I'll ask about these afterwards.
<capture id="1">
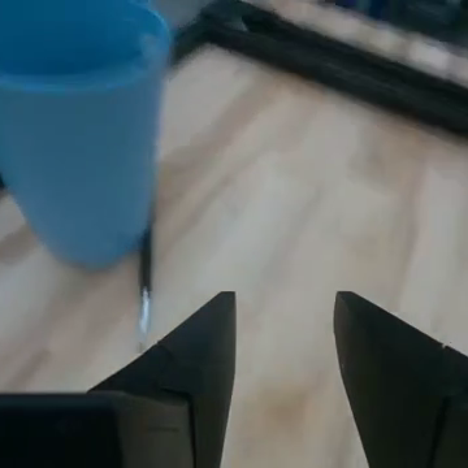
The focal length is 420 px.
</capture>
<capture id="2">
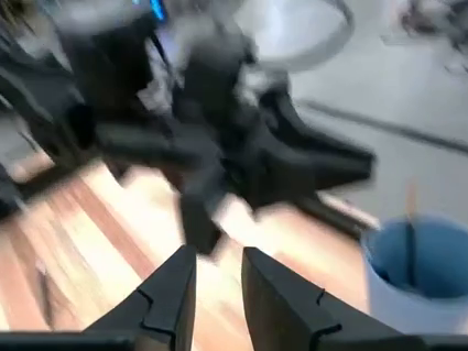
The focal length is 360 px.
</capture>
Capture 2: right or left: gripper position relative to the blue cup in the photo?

left

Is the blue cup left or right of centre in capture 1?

left

